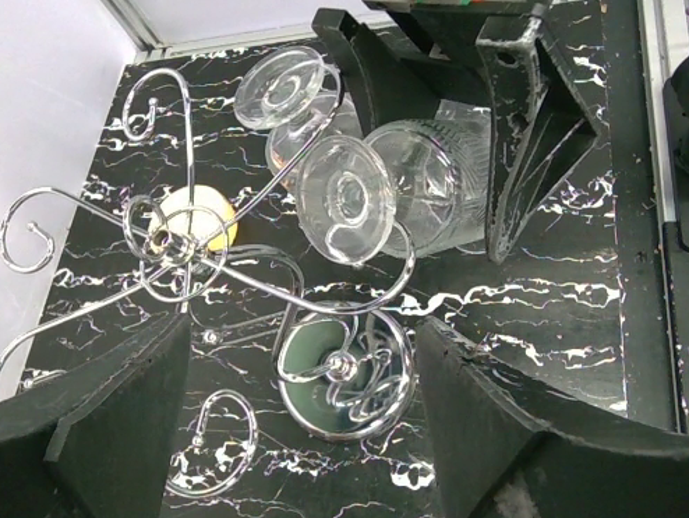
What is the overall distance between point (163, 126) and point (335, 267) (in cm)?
37.3

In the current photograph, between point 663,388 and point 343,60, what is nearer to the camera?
point 343,60

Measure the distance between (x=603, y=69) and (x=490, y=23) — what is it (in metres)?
0.503

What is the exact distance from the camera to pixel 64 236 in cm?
76.0

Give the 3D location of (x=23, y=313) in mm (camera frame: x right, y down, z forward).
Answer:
(-428, 73, 693)

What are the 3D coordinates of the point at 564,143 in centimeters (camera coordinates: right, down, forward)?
(10.6, -5.6, 27.0)

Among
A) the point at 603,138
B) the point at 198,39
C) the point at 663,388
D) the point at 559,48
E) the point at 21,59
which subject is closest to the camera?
the point at 559,48

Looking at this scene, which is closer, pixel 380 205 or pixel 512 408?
pixel 512 408

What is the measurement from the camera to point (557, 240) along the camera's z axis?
57.3 cm

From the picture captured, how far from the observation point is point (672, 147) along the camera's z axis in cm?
56.7

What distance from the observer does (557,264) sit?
56.3 centimetres

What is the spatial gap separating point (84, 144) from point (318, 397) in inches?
21.12

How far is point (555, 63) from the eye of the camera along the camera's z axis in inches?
8.72

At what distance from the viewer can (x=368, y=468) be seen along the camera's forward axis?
1.748ft

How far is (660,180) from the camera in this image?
1.864ft

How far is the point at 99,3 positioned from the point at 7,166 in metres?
0.325

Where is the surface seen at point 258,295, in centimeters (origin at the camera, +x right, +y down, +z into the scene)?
(-10.2, 4.3, 64.1)

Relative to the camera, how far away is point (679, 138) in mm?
567

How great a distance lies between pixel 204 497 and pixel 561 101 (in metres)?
0.513

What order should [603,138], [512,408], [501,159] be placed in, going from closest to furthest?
[512,408]
[501,159]
[603,138]

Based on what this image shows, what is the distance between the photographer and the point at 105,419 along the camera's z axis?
8.6cm

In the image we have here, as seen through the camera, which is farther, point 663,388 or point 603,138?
point 603,138

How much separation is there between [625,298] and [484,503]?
20.34 inches
